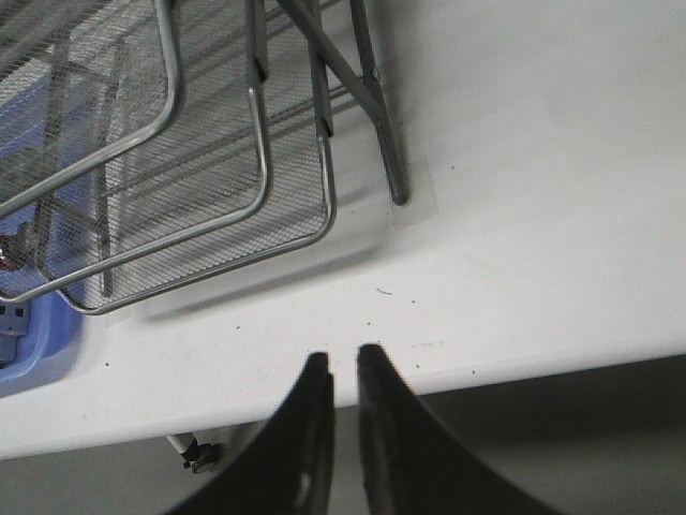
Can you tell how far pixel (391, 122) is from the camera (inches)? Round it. 14
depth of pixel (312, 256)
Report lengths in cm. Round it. 36
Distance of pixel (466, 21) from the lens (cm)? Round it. 35
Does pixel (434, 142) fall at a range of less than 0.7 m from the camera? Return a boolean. true
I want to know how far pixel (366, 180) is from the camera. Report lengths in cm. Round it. 36
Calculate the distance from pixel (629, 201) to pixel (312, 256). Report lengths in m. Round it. 0.19
